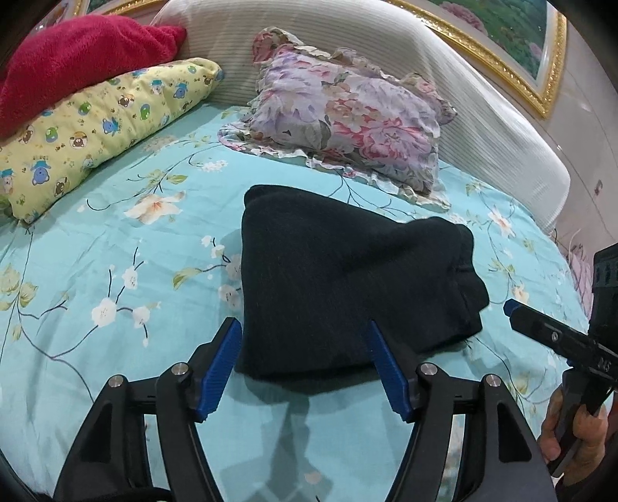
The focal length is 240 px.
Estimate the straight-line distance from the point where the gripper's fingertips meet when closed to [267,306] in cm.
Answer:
2.4

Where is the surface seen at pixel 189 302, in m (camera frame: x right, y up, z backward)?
(-0.093, -0.035, -0.176)

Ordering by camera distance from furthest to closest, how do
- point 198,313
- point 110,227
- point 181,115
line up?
1. point 181,115
2. point 110,227
3. point 198,313

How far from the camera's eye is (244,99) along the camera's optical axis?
42.7 centimetres

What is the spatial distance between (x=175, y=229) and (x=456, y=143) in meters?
0.615

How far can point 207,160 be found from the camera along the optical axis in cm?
31.9

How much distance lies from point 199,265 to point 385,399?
0.198 metres

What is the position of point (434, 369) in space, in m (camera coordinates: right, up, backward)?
(0.047, -0.039, -0.069)

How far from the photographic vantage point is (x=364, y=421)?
0.145 metres

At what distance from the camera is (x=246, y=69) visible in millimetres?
381

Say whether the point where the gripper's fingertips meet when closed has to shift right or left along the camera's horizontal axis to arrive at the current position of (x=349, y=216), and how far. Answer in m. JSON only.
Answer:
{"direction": "right", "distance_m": 0.037}

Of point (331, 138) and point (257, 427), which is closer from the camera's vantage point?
point (257, 427)

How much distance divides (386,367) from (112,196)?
331 mm

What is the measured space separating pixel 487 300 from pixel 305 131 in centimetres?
36.0

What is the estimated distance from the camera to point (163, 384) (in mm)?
61

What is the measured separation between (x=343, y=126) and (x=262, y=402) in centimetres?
39.8

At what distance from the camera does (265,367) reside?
0.401 ft

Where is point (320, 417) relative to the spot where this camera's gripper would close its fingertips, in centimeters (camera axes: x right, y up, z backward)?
(1.2, -7.7, -1.2)

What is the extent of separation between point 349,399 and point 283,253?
12.0 centimetres

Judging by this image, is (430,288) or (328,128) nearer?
(430,288)

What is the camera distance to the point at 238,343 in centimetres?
10.9

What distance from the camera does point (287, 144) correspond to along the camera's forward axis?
1.244 ft

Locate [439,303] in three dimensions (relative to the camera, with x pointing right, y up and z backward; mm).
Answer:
(121, -39, -185)

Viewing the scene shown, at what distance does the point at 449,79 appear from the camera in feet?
1.134

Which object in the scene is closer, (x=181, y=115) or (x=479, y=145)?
(x=181, y=115)

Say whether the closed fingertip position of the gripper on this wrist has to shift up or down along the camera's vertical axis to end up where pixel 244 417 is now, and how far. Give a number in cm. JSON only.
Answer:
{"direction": "down", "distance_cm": 7.0}

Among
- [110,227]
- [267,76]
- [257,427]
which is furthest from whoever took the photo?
[267,76]
